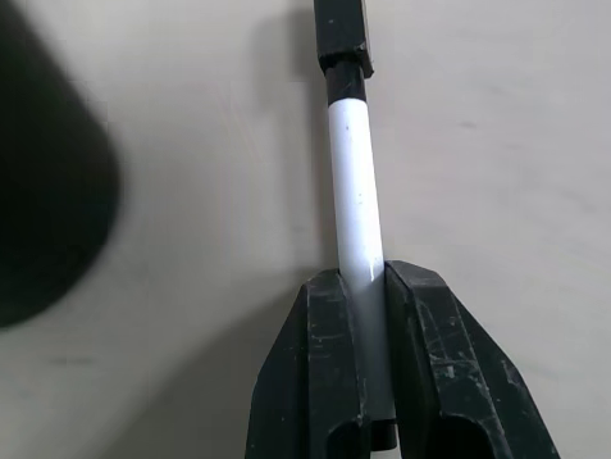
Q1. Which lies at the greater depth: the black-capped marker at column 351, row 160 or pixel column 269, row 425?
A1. The black-capped marker at column 351, row 160 is farther.

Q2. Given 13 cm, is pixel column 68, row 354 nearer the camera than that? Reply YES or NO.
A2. YES

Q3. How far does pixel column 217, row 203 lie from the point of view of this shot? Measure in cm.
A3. Somewhere near 10.9 cm.

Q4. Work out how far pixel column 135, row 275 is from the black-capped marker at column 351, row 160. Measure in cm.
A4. Roughly 5.0 cm.

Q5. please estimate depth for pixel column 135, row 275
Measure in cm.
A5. Its depth is about 10.5 cm.

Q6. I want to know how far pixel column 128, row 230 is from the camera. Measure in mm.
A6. Its depth is about 108 mm.

